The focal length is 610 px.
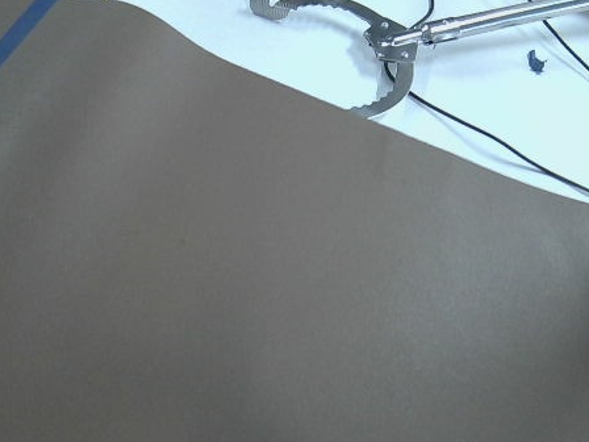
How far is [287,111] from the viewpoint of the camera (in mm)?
331

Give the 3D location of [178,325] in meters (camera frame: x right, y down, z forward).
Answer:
(-0.048, 0.044, 0.253)

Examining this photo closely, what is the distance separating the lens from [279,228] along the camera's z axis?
0.292 m

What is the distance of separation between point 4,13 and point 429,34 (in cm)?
34.6

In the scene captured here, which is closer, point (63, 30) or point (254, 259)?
point (254, 259)

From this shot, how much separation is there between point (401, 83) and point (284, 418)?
1.093 feet

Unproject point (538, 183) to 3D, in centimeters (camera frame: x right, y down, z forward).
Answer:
(20.3, -3.1, 51.1)

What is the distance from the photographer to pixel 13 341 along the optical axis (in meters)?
0.233

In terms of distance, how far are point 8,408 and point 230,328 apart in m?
0.089

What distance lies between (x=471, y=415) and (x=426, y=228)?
0.095 metres

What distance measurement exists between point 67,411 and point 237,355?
0.068 meters

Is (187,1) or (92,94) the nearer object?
(92,94)

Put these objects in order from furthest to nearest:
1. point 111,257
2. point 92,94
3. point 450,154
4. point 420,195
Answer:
1. point 450,154
2. point 420,195
3. point 92,94
4. point 111,257

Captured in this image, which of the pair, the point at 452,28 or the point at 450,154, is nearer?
the point at 450,154

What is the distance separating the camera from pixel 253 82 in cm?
33.5

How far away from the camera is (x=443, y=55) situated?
56.6 centimetres

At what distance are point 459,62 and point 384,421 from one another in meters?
0.404

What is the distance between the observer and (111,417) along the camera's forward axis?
0.228 m

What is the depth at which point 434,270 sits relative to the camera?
0.990ft

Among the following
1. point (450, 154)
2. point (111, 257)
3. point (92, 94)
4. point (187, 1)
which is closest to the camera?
point (111, 257)

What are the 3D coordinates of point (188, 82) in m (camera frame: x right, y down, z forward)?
(-0.056, -0.073, 0.324)

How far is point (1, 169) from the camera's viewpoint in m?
0.270

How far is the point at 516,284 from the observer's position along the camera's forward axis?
1.016 ft
